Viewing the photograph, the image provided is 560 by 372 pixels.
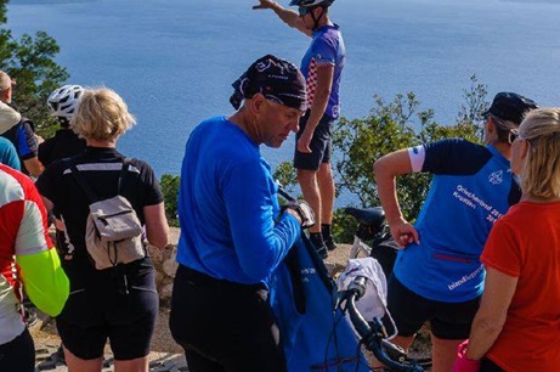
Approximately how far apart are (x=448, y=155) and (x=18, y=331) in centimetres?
212

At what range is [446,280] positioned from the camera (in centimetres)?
404

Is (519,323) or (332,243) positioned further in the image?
(332,243)

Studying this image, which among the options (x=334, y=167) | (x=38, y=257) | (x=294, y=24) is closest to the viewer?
(x=38, y=257)

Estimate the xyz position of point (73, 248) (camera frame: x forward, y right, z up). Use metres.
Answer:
(4.12, -1.06, -0.32)

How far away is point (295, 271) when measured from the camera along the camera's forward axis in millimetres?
3448

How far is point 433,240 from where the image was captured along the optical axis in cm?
405

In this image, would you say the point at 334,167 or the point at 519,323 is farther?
the point at 334,167

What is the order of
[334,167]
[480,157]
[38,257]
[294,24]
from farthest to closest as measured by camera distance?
[334,167] > [294,24] > [480,157] > [38,257]

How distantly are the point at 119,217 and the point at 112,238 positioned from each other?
0.40 ft

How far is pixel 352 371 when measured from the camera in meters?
3.31

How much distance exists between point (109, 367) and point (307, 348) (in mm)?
3134

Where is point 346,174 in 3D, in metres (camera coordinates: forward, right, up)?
(15.81, 1.36, 0.23)

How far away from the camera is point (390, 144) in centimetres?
1467

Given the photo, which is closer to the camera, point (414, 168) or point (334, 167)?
point (414, 168)

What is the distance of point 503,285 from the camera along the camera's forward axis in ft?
9.82

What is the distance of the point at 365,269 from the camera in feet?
10.6

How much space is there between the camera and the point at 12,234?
118 inches

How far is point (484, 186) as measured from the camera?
3819 mm

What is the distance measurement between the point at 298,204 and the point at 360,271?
1.41 ft

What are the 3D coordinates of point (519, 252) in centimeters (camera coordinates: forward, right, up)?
(297, 93, -26)

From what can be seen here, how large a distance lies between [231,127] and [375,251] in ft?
6.35

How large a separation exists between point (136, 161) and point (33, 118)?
28.2 metres
